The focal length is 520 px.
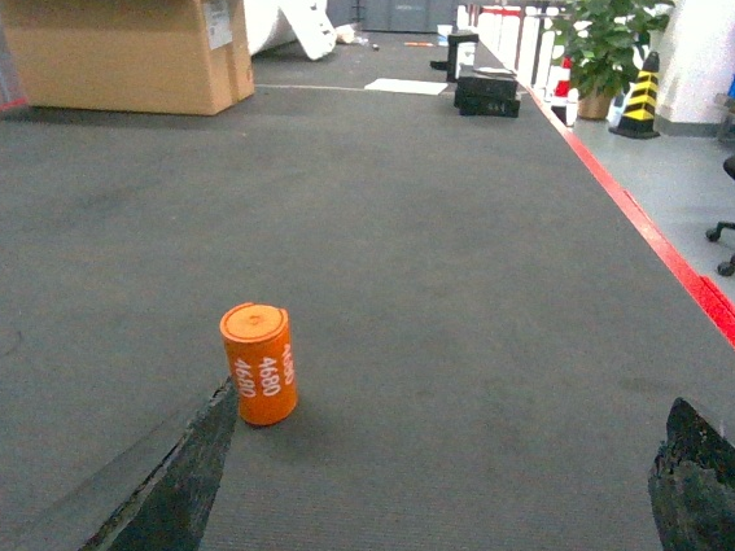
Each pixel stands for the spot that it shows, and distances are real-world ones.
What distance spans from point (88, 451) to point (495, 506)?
28.0cm

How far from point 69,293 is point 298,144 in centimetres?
56.5

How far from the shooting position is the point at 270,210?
739mm

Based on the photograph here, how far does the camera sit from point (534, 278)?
0.58 metres

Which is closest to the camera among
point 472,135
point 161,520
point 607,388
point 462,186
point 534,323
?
point 161,520

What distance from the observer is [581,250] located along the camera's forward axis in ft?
2.10

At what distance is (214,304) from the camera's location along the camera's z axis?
1.734 feet

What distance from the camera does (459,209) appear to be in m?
0.75

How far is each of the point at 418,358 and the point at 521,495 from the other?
150 mm

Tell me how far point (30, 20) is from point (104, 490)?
4.565 feet

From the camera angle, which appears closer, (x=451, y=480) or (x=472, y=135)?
(x=451, y=480)

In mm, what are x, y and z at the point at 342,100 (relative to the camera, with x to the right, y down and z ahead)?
(-62, -448, 1342)

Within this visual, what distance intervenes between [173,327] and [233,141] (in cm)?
61.4

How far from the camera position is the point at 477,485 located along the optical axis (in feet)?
1.13

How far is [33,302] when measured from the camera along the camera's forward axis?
0.53 m

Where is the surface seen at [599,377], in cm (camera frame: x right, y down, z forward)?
(19.7, 8.7, 43.4)

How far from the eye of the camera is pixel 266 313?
14.67 inches

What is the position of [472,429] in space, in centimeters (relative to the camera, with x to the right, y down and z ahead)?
(7.8, 11.5, 38.4)

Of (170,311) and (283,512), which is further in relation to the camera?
(170,311)

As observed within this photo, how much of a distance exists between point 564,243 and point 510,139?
456 millimetres

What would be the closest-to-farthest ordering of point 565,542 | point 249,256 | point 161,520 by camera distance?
point 161,520 → point 565,542 → point 249,256

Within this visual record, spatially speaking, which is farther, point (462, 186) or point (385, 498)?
point (462, 186)

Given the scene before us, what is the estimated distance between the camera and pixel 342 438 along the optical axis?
37.7 centimetres
